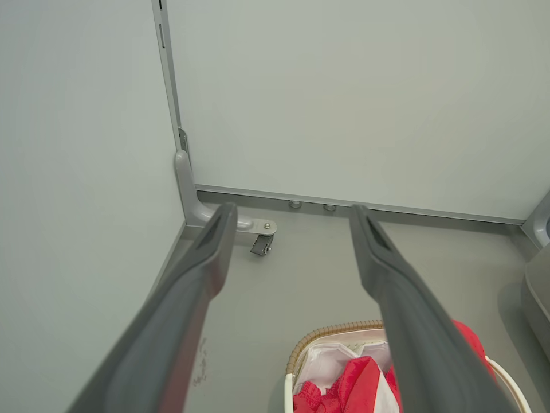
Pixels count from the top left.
(1) how far away is the clothing seen at (360, 385) from the camera in this shot
(Unit: centimeters)
Solution: 38.3
(2) How far off is point (5, 289) from whoever took this picture in centimeters?
Solution: 22.2
(3) How far away from the viewer does point (231, 83) sit in centimeters?
Solution: 56.2
(4) Where along the depth axis is point (125, 171), counting from the camera in centimeters?
Solution: 37.7
(5) From this vantage point, how far off is point (243, 321) in centimeters?
Solution: 56.4
